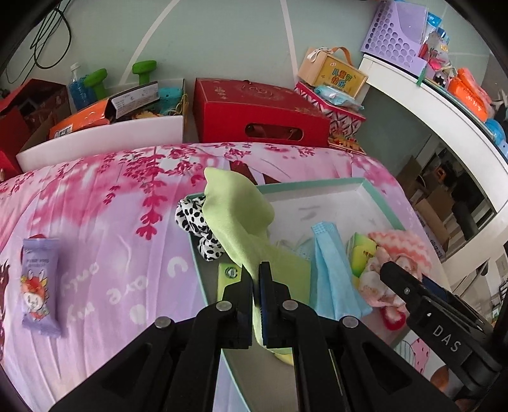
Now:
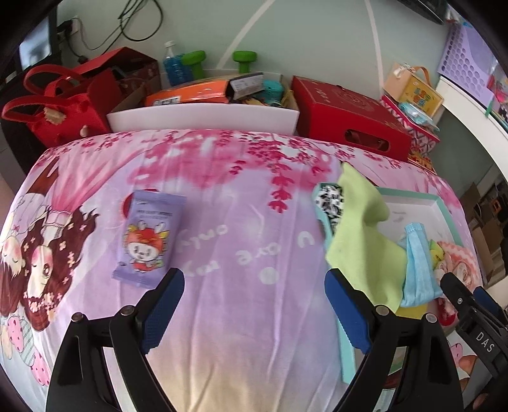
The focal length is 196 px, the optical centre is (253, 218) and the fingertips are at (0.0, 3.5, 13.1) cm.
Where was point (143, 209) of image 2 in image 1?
[29, 258]
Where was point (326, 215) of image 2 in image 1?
[190, 234]
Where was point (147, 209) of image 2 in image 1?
[32, 258]
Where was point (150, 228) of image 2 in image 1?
[36, 276]
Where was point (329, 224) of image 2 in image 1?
[194, 245]
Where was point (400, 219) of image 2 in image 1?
[311, 215]
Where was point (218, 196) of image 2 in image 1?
[91, 232]
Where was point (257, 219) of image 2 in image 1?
[124, 252]
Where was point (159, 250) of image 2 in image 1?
[43, 298]
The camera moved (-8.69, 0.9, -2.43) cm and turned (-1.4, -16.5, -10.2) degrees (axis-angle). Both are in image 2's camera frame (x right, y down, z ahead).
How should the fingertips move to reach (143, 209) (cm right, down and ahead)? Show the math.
Same point in image 1: (29, 258)
Lens distortion: too large to triangulate
Depth ≈ 18.3 cm
Right of the camera ≈ -11.6 cm
Down from the camera ≈ -1.0 cm
Offset = (right, down, depth) - fingertips = (-11.6, -1.0, 18.3) - (0.0, 3.5, 13.1) = (-11.6, -4.5, 5.2) cm
If I closed now, would that point be between the fingertips? no
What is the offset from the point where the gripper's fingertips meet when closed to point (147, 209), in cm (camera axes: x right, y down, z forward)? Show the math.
Same point in image 1: (32, 258)
Lens distortion: too large to triangulate
Depth ≈ 18.3 cm
Right of the camera ≈ -11.1 cm
Down from the camera ≈ -0.9 cm
Offset = (right, down, depth) - fingertips = (-11.1, -0.9, 18.3) - (0.0, 3.5, 13.1) = (-11.1, -4.4, 5.2) cm
If I closed now, would that point be between the fingertips? no
